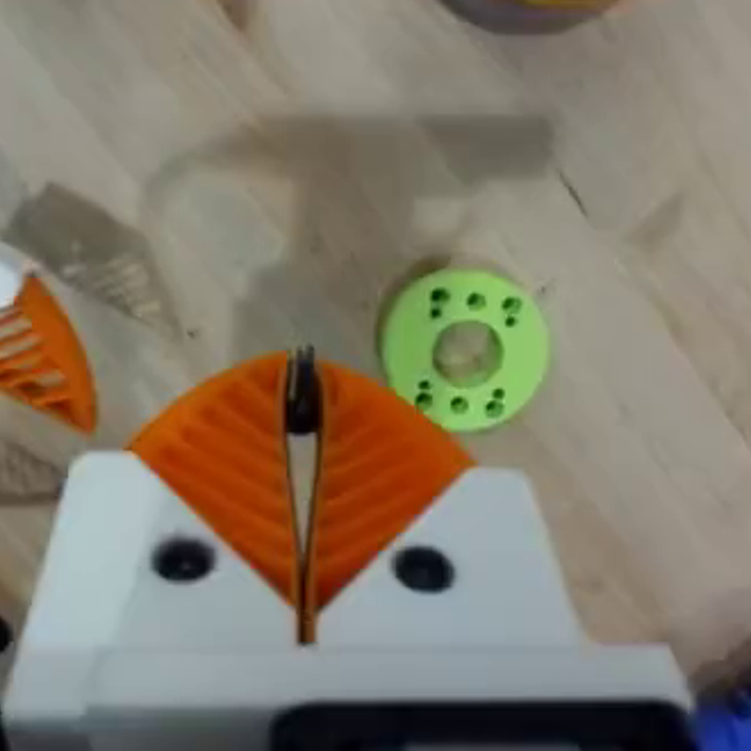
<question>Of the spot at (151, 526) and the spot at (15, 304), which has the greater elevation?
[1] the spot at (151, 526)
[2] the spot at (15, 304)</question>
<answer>1</answer>
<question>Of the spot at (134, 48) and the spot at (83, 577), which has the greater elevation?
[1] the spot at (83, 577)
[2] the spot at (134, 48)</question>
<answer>1</answer>
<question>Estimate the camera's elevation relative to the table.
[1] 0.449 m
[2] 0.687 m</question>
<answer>1</answer>
